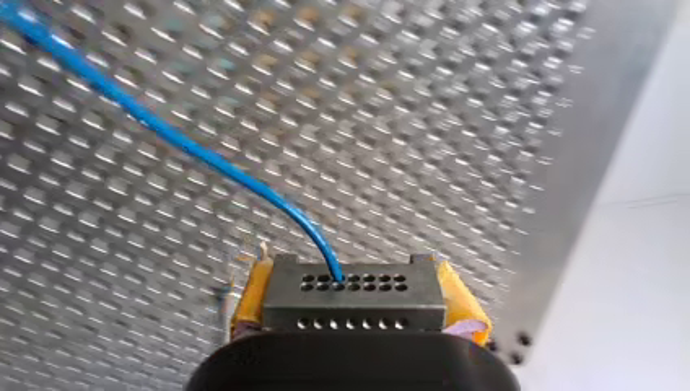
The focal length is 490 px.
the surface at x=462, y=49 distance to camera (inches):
9.6
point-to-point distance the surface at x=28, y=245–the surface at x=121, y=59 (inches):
4.9
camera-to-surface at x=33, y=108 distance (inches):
8.8
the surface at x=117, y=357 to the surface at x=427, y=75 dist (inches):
11.0
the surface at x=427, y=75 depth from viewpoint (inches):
9.8
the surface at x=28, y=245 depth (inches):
10.6
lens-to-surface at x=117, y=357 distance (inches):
13.5
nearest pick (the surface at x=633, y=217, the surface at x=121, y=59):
surface at x=121, y=59
